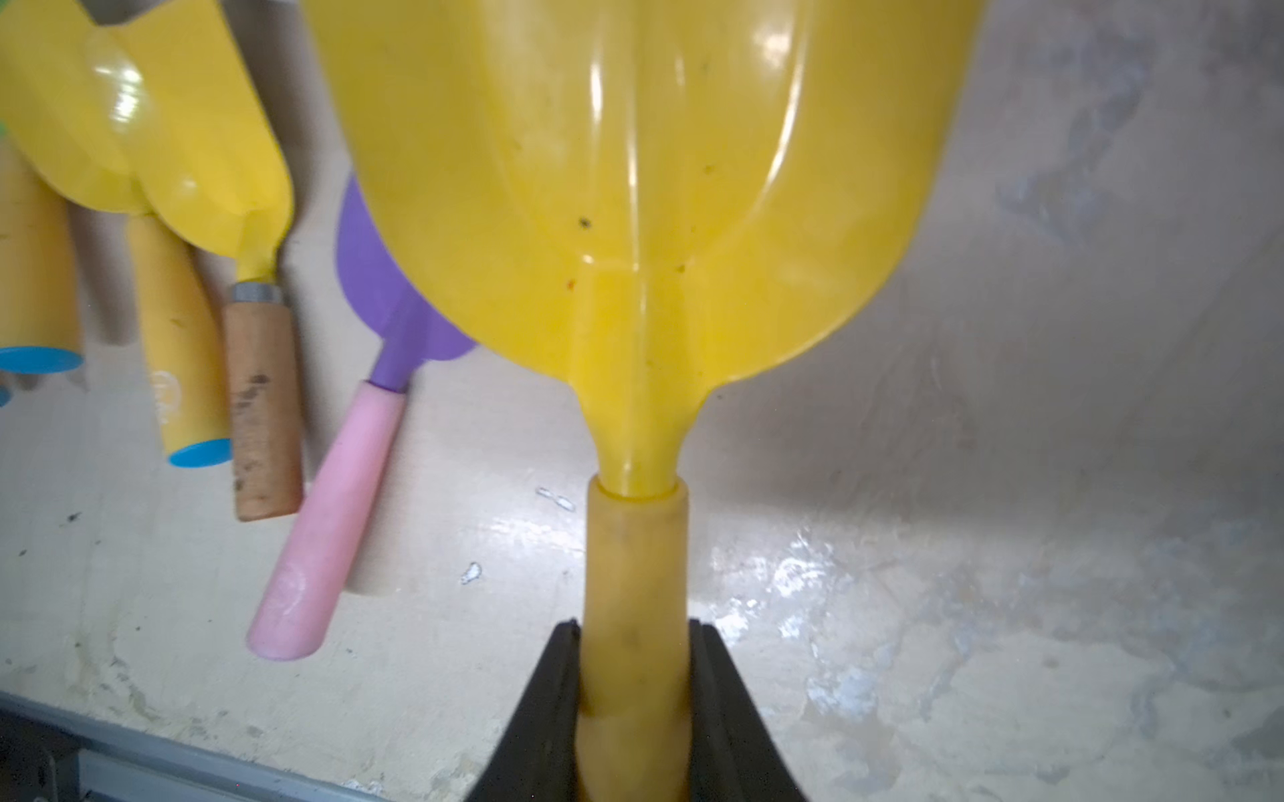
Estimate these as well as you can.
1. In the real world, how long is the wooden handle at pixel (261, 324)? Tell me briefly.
around 79 mm
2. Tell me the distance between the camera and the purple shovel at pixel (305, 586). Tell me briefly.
Around 169 mm.
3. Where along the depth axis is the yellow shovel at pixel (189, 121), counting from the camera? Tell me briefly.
Somewhere near 180 mm.
